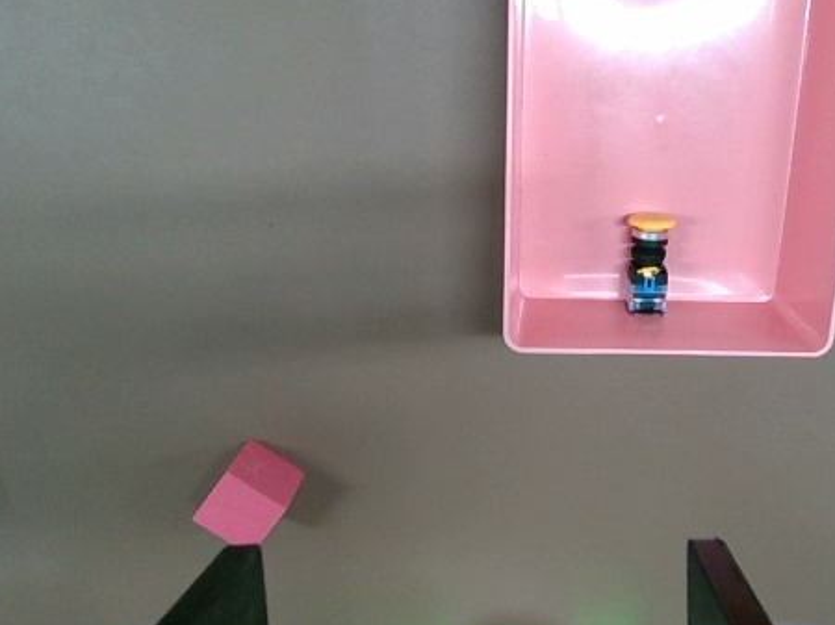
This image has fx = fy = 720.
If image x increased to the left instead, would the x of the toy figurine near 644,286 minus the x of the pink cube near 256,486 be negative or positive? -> negative
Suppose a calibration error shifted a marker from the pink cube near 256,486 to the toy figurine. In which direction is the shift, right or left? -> right
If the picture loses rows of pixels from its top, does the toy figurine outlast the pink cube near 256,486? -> no
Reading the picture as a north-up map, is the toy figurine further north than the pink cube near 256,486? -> yes
